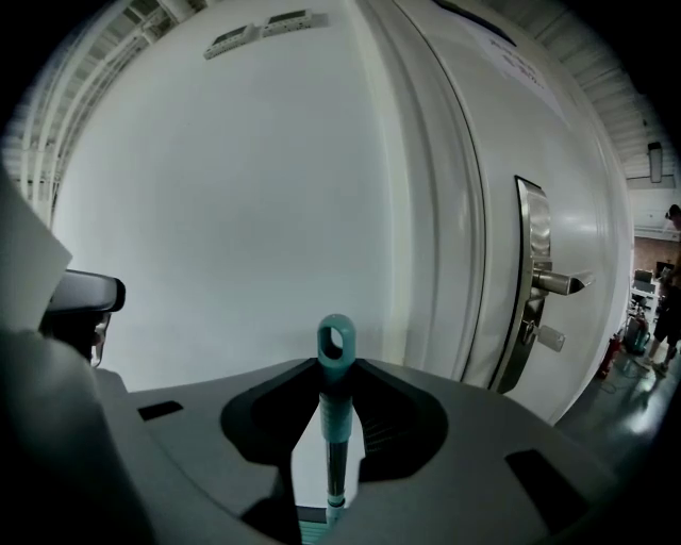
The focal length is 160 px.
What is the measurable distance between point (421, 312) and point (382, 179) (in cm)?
12.4

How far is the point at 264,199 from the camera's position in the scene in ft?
0.459

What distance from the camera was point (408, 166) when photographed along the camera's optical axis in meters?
0.105

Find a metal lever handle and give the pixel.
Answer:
(553,281)

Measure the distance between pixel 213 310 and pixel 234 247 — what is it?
82 mm

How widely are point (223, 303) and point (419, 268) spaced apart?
0.200m

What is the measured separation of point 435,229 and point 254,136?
0.201 metres

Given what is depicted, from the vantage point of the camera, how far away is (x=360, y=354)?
16.2 cm

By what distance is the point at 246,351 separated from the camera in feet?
0.542

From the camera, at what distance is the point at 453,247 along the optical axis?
4.72 inches

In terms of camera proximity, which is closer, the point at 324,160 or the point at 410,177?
the point at 410,177

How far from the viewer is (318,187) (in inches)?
5.42

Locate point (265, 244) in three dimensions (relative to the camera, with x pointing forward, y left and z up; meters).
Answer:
(0.147, 0.072, 0.029)

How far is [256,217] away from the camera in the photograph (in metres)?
0.143

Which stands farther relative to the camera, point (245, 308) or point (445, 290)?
point (245, 308)

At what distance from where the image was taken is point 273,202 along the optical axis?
140 mm

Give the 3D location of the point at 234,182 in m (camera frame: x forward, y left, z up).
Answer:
(0.137, 0.110, 0.096)
